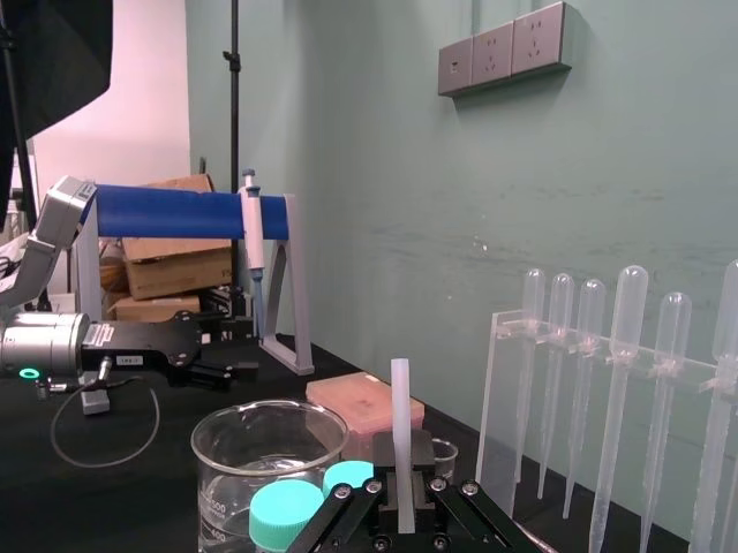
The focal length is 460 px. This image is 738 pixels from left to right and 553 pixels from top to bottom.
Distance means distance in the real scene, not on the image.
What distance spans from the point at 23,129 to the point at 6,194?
184 millimetres

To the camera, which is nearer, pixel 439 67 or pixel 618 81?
pixel 618 81

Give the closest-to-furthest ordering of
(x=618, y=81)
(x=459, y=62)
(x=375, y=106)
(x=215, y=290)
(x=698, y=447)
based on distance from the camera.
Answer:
(x=698, y=447), (x=618, y=81), (x=459, y=62), (x=375, y=106), (x=215, y=290)

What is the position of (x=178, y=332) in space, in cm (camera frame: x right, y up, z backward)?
(-18.5, -4.6, -42.7)

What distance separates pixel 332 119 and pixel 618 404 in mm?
1174

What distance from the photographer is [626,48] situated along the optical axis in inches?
24.78

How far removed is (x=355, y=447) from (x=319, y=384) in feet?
0.330

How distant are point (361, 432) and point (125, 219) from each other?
400 mm

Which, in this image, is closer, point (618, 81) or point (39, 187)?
point (618, 81)

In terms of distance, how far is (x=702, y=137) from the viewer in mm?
563

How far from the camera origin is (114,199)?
0.564 meters

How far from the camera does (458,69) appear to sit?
2.734 feet

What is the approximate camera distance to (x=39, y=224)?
322 mm

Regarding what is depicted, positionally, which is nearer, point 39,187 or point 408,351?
point 408,351

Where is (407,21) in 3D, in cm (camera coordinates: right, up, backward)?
(7.5, 57.9, -99.3)

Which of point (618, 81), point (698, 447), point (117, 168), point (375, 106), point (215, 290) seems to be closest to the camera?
point (698, 447)

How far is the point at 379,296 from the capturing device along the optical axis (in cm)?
114.5

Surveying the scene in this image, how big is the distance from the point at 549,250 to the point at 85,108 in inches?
94.79

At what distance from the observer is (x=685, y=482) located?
0.600 m

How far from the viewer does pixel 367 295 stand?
1188 mm

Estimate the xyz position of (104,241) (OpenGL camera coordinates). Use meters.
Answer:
(-1.130, 0.179, -1.892)

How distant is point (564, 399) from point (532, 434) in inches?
3.57

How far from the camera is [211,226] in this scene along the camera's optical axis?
0.640m
